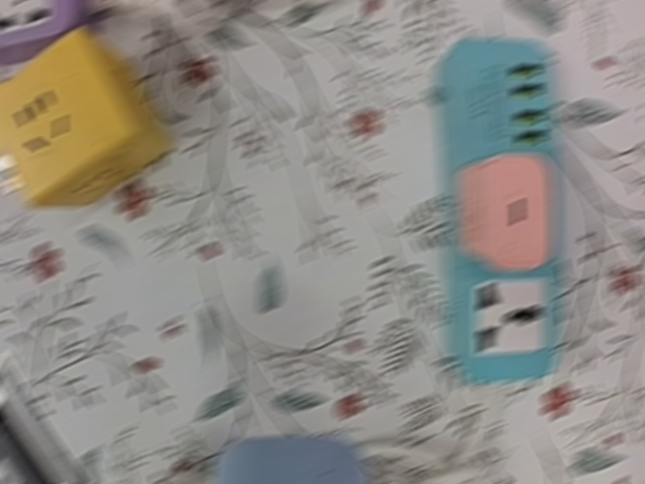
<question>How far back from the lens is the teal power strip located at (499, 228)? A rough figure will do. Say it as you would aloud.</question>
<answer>nineteen centimetres</answer>
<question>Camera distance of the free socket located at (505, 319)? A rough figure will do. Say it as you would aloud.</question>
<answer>twenty-four centimetres</answer>
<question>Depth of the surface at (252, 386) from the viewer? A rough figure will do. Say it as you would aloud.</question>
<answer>twenty-seven centimetres</answer>
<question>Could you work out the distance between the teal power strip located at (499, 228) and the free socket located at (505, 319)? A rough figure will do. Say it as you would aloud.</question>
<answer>six centimetres</answer>
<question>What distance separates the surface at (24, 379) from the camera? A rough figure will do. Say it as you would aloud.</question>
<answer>twenty-seven centimetres</answer>
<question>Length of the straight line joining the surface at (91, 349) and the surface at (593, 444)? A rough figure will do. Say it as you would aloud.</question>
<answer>twenty-nine centimetres</answer>
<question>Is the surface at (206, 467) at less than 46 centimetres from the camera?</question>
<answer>yes</answer>
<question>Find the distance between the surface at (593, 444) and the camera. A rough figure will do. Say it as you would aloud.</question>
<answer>twenty-seven centimetres</answer>
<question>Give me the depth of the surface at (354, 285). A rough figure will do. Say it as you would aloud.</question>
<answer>twenty-seven centimetres</answer>
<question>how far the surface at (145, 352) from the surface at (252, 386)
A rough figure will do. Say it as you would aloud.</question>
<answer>six centimetres</answer>
